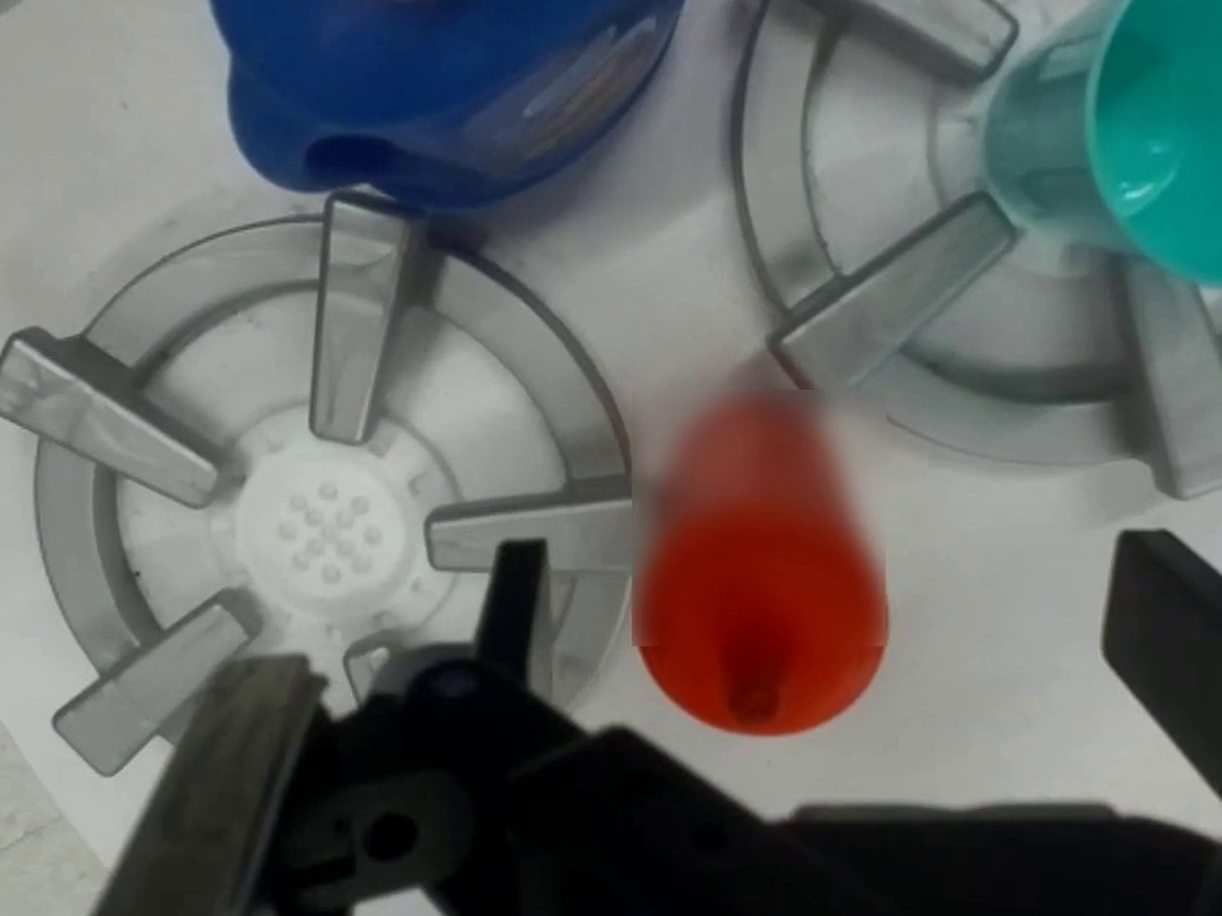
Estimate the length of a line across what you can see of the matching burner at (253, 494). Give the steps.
Real size ≈ 13.1 cm
Edges: (41, 541), (618, 415)
Size in the image = sqrt((618 - 41)^2 + (541 - 415)^2) = 591 px
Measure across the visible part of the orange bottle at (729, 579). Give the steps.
Real size ≈ 3.2 cm
Edges: (637, 617), (859, 527)
Size in the image = sqrt((859 - 637)^2 + (617 - 527)^2) = 240 px
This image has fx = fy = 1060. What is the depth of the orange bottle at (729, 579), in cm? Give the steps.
Depth = focal length * real size / size in the image = 1060 * 3.2 / 240 = 14.1 cm
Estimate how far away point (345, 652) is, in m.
0.224
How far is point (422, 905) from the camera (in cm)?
26.0
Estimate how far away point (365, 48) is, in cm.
11.8
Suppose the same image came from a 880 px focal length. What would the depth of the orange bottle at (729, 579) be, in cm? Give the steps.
Depth = focal length * real size / size in the image = 880 * 3.2 / 240 = 11.7 cm
